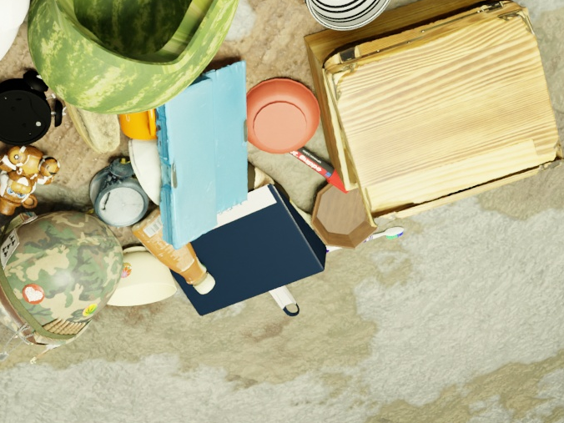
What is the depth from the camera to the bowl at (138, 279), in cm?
123.2
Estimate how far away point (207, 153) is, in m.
1.048
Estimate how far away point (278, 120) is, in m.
1.107
